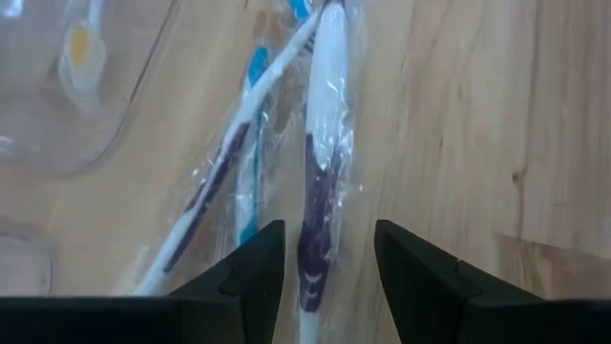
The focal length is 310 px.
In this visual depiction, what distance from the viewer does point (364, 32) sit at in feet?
0.476

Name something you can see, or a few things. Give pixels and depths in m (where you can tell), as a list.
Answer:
- clear bin (66, 86)
- wrapped white-and-purple brush (318, 191): 0.120 m

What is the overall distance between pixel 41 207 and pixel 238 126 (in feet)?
0.323

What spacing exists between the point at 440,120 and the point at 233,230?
0.097 metres

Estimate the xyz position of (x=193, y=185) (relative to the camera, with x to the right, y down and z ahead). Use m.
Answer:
(-0.049, 0.005, 0.134)

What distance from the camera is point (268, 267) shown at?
7.4cm

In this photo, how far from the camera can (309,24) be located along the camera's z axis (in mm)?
143

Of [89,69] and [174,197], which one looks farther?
[89,69]

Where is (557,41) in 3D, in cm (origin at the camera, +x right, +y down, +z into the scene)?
(10.9, -5.8, 13.3)

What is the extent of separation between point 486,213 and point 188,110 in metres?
0.135

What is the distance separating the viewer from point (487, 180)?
4.76 inches

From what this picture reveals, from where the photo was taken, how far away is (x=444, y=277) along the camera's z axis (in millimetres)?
66

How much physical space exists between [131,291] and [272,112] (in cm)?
9.4

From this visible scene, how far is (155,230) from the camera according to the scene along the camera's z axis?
13.0 cm

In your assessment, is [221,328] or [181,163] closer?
[221,328]

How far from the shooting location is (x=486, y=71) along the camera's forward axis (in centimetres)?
13.3

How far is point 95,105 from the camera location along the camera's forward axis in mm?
151

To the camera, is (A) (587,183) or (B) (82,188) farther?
(B) (82,188)
